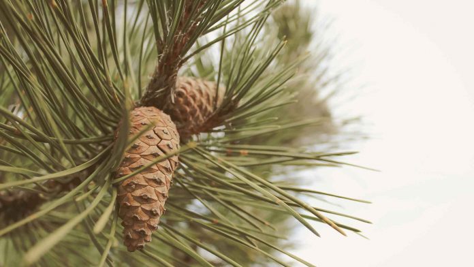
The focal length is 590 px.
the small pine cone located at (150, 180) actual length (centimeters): 7.2
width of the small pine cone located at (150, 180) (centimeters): 2.7
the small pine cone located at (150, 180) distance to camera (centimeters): 29.6
